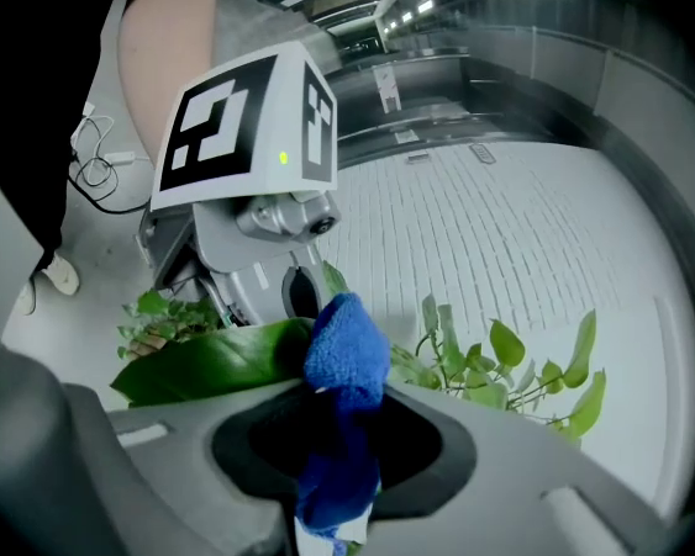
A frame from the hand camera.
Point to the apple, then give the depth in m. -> There isn't an apple in this view.
